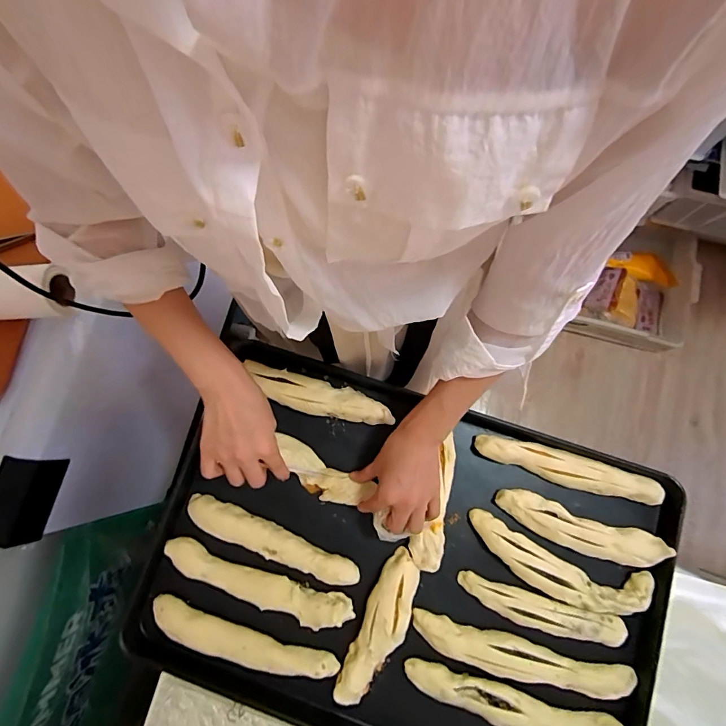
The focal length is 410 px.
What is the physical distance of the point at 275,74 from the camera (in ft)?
0.504

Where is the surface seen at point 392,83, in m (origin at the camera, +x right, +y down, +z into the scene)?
(0.011, -0.107, 0.158)

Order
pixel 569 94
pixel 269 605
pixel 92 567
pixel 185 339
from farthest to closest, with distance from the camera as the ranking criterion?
pixel 92 567 → pixel 269 605 → pixel 185 339 → pixel 569 94

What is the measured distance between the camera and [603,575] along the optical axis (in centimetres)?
50.6

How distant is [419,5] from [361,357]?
0.416 metres

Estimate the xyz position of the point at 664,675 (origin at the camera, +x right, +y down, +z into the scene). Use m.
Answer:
(0.351, 0.364, 0.482)

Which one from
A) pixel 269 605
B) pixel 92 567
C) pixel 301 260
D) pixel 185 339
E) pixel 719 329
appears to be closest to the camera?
pixel 301 260

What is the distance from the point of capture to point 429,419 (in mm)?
437

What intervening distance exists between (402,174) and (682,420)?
1561 millimetres

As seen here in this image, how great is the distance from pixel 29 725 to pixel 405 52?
1.011 meters

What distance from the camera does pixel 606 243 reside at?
27.3 cm

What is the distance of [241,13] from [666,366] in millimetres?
1606

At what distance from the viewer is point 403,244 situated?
0.241 m

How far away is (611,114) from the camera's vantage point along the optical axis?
169 millimetres

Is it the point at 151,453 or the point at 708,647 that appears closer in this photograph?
the point at 708,647

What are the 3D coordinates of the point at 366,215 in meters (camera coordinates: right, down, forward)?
(0.002, -0.079, 0.222)

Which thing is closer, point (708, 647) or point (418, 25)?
point (418, 25)

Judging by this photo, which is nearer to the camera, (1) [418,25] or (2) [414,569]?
(1) [418,25]

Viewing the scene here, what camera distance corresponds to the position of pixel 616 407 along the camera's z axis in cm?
136.9

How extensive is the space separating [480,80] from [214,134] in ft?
0.391

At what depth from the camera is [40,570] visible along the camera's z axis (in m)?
0.612

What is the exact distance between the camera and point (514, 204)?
0.207 meters

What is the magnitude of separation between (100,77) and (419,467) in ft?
1.318
